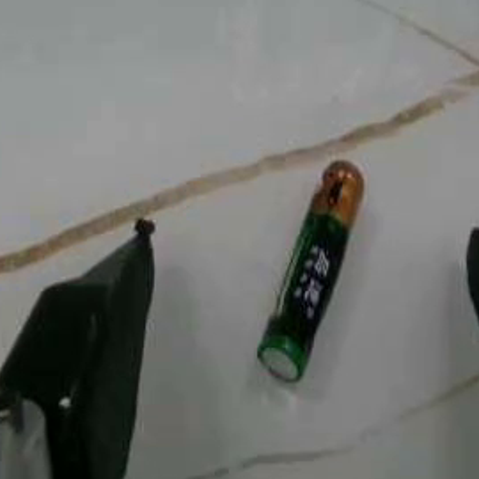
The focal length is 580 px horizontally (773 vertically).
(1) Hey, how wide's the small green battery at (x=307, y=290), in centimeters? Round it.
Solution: 1 cm
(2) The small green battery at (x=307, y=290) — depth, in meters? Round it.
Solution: 0.12 m
